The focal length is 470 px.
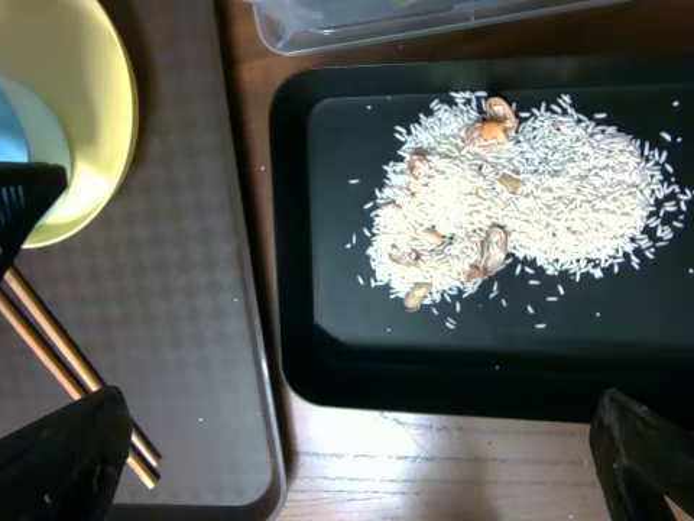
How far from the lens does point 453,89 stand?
25.6 centimetres

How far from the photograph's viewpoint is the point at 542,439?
29.4 centimetres

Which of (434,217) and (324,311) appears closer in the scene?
(434,217)

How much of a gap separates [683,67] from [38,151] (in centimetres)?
35.1

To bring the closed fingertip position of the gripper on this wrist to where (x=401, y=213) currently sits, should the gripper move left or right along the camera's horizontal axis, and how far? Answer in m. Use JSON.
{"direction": "right", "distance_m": 0.031}

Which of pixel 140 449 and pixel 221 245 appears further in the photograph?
pixel 140 449

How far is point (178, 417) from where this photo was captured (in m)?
0.339

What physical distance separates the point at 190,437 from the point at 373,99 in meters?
0.266

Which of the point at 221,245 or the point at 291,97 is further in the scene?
the point at 221,245

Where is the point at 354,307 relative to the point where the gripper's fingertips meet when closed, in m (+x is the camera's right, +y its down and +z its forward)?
(0.004, -0.005, 0.203)

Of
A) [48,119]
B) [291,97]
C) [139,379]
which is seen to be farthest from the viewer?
[139,379]

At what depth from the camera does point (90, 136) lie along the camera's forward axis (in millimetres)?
304

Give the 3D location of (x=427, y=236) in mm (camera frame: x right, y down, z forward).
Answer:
(48, -14, 278)

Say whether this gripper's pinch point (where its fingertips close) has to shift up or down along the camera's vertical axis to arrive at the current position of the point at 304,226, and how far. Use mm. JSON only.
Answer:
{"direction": "up", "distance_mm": 55}

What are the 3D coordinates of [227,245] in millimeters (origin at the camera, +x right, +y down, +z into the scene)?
(-77, -10, 306)

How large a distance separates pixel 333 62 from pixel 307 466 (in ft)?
0.875

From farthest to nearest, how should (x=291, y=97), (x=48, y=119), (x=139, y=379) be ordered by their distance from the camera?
(x=139, y=379)
(x=48, y=119)
(x=291, y=97)

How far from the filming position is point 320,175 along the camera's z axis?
286mm

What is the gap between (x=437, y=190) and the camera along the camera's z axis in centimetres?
26.8

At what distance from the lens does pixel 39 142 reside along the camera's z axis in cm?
27.4

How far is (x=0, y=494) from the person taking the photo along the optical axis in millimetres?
64

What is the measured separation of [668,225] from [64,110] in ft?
1.222

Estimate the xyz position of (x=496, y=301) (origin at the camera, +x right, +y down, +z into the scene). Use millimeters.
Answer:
(90, 25, 280)

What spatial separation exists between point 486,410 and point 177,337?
0.209m

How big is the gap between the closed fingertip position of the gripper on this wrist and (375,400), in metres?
0.196

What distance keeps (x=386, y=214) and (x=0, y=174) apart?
0.197 m

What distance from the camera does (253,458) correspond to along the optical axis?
0.334 m
